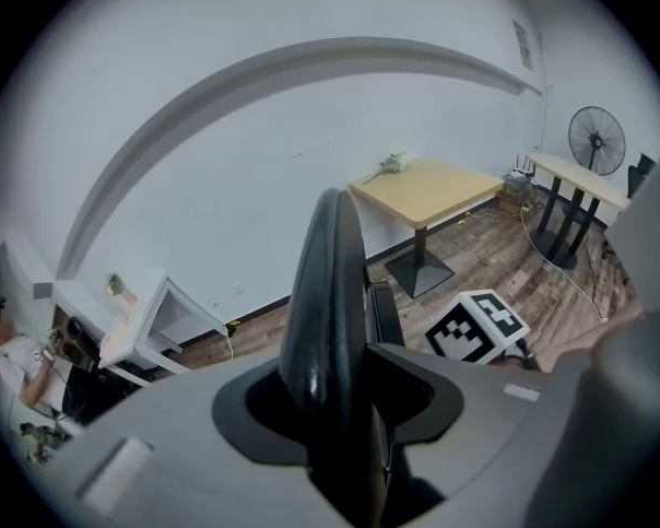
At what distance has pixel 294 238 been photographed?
109.5 centimetres

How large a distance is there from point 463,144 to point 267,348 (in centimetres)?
232.8

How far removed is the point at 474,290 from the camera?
3.075 feet

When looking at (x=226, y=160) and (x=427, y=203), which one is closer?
(x=427, y=203)

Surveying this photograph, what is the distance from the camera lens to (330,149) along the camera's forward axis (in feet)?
2.691

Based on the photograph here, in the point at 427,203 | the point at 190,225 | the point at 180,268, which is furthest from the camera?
the point at 180,268

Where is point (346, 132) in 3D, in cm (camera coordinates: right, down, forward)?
(9.1, -74.0, 78.3)

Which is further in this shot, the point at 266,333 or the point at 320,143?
the point at 266,333

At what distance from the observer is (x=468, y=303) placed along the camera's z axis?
0.403 feet

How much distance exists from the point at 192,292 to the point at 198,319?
1.182ft

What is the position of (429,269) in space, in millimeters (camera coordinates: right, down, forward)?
(771, 41, 1152)

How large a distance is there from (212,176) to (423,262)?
149.0 centimetres

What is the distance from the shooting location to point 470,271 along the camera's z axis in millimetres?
1048

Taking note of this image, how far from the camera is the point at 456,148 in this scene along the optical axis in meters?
0.966

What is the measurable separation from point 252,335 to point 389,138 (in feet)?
5.929

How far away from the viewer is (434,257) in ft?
4.060

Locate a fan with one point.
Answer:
(598,142)

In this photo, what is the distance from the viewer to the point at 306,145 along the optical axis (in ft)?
2.559
